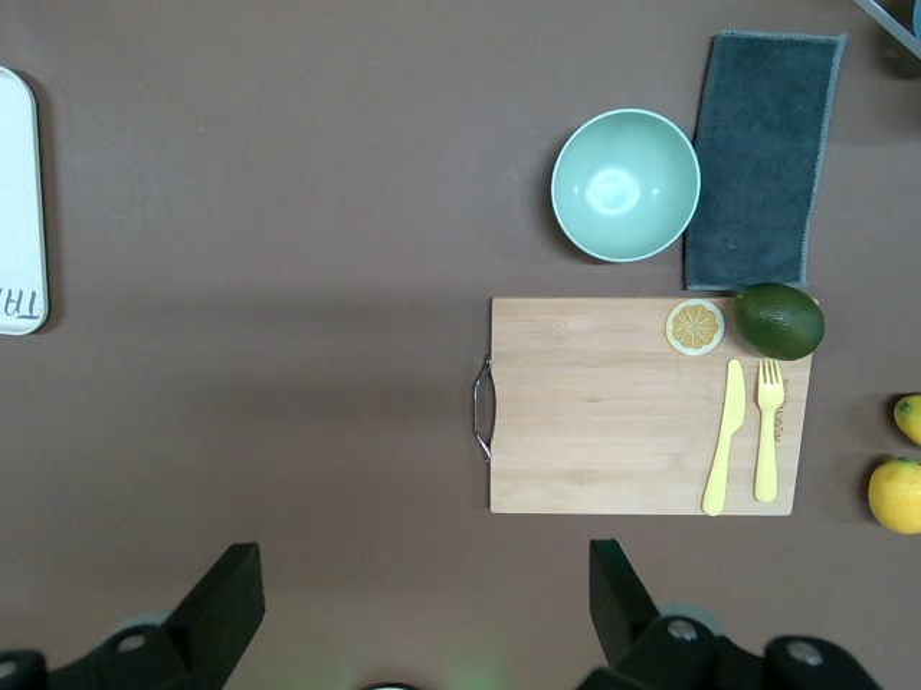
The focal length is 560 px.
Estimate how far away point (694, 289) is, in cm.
56.0
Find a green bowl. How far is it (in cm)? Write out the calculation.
Position in the image: (625, 186)
Edges: (625, 109), (625, 260)
Apparent size = 260 - 109 = 151 px
True size ≈ 13.5 cm
Distance = focal length × true size / apparent size = 560 × 13.5 / 151 = 50.1 cm
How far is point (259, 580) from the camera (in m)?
0.149
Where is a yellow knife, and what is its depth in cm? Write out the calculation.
Position in the image: (734, 403)
Edges: (712, 515), (740, 364)
Apparent size = √((740 - 712)² + (515 - 364)²) = 154 px
True size ≈ 16.8 cm
Distance = focal length × true size / apparent size = 560 × 16.8 / 154 = 61.1 cm
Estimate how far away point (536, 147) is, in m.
0.544
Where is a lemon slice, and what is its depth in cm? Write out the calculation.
Position in the image: (695, 327)
Edges: (665, 327), (724, 327)
Apparent size = 724 - 665 = 59 px
True size ≈ 5.9 cm
Distance = focal length × true size / apparent size = 560 × 5.9 / 59 = 56.0 cm
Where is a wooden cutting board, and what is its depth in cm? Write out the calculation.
Position in the image: (606, 427)
Edges: (495, 404), (804, 407)
Apparent size = √((804 - 495)² + (407 - 404)²) = 309 px
True size ≈ 32.5 cm
Distance = focal length × true size / apparent size = 560 × 32.5 / 309 = 58.9 cm
